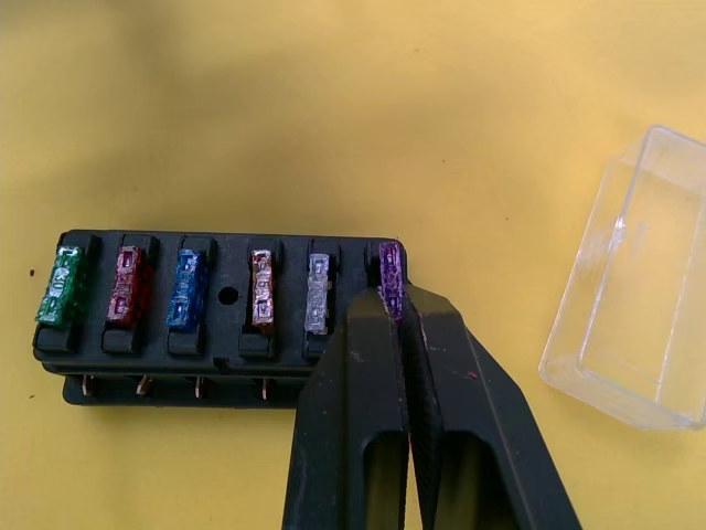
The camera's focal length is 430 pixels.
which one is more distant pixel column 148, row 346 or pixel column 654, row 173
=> Pixel column 654, row 173.
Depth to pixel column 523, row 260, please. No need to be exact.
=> 15 cm.
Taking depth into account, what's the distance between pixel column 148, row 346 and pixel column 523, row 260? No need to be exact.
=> 12 cm.
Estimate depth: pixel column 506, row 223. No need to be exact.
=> 15 cm.
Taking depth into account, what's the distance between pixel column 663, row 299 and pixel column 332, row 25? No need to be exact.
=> 16 cm.
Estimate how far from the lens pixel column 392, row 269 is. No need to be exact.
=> 10 cm.
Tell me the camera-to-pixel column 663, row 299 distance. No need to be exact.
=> 14 cm.
